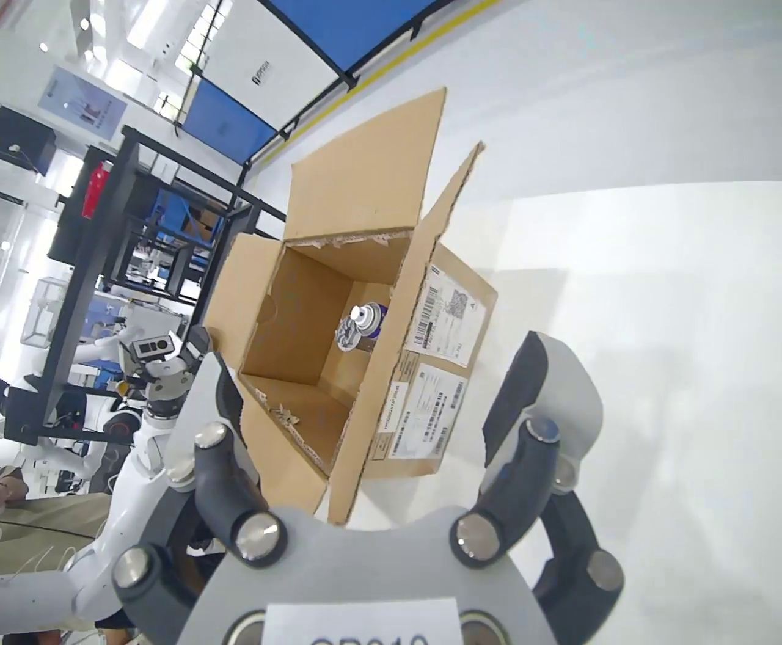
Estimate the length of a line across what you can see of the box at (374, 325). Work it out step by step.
True span: about 44.6 cm
Endpoints: (314, 152), (427, 473)
Apparent span = sqrt((427 - 314)^2 + (473 - 152)^2) = 340 px
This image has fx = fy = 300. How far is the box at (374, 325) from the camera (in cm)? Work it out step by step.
Depth = focal length * true span / apparent span = 300 * 44.6 / 340 = 39.4 cm
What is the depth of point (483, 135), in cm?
133.9
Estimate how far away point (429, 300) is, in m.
0.27
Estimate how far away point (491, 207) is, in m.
0.39
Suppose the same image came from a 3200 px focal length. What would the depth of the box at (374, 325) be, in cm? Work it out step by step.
Depth = focal length * true span / apparent span = 3200 * 44.6 / 340 = 419.8 cm
